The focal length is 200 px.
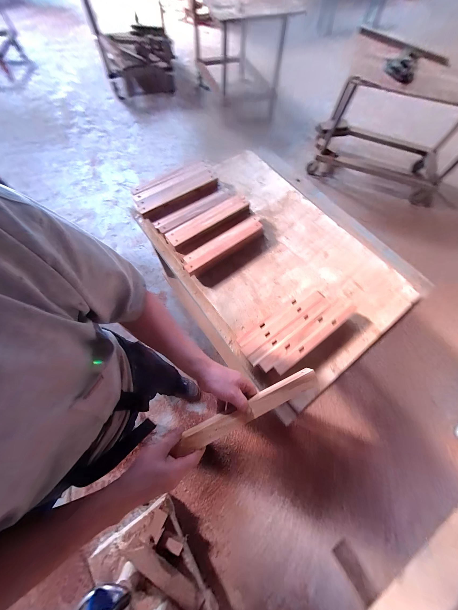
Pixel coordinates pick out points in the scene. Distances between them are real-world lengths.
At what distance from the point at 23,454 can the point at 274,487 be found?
1266 millimetres

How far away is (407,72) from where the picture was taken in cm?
123.0

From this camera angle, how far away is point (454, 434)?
1.148m

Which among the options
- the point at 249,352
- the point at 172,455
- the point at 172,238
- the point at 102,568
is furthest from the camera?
the point at 102,568

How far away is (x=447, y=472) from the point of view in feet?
3.623

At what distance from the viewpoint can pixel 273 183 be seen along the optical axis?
87.9 cm

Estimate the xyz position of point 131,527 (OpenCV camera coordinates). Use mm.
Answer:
(-457, 1045, 911)

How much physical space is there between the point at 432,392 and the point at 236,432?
128.6 centimetres

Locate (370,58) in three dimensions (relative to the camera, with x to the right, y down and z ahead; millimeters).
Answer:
(1007, -1760, 1448)

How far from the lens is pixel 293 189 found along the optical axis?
86.2cm

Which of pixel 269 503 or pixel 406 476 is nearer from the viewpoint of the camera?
pixel 269 503

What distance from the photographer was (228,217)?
702mm

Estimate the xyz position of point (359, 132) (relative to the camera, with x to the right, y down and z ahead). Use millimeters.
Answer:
(1197, -1587, 1859)

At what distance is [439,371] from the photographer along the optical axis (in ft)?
4.228

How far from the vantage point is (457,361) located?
127.1 cm

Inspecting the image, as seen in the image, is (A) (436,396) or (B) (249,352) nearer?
(B) (249,352)

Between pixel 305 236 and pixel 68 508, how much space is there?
923 mm

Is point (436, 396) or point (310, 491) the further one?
point (436, 396)

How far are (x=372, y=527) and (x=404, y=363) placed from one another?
3.228ft

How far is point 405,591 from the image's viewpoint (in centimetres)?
31.5

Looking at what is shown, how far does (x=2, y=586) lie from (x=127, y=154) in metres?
2.363

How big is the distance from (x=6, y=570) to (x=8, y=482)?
0.159m

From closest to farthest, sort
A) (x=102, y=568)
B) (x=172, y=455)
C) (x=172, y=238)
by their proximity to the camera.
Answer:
(x=172, y=455)
(x=172, y=238)
(x=102, y=568)
